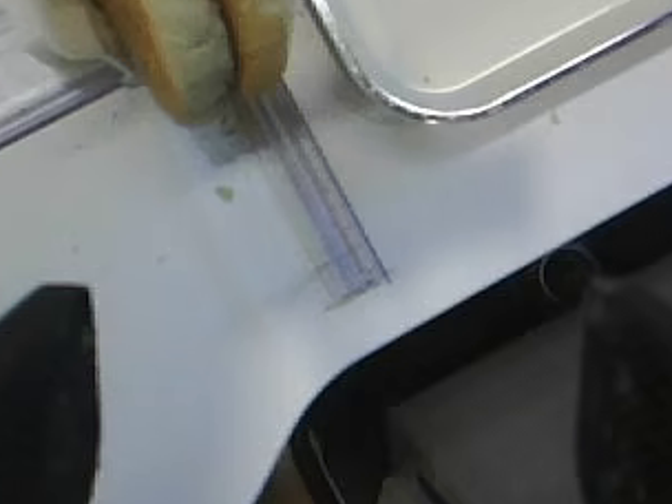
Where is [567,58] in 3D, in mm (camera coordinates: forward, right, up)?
(297, 64, 53)

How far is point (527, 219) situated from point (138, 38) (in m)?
0.126

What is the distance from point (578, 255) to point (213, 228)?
106 mm

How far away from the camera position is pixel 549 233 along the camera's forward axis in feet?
1.001

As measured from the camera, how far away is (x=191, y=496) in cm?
30.0

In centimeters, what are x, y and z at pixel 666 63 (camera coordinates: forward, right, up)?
(30.6, 9.4, 5.4)

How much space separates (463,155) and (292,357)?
0.239 ft

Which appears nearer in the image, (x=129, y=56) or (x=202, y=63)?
(x=202, y=63)

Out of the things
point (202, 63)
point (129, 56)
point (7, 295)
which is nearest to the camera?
point (202, 63)

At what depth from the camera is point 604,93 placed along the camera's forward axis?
1.002 ft

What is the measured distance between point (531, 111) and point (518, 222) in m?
0.031

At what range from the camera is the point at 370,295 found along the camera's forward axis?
302mm

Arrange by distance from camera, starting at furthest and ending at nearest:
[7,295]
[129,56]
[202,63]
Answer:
[7,295]
[129,56]
[202,63]

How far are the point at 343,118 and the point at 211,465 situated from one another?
0.100 m

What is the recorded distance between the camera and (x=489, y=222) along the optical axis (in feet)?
0.998

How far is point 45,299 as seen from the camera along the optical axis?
0.114 m

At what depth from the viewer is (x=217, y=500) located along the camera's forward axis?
301mm

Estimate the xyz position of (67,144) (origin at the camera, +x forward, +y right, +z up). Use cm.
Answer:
(29.6, -7.4, 2.9)

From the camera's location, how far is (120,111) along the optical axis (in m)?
0.297

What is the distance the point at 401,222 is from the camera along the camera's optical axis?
30.3 cm

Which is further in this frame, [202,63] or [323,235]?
[323,235]

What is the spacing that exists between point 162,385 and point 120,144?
0.066 meters

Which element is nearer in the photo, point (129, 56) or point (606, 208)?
point (129, 56)
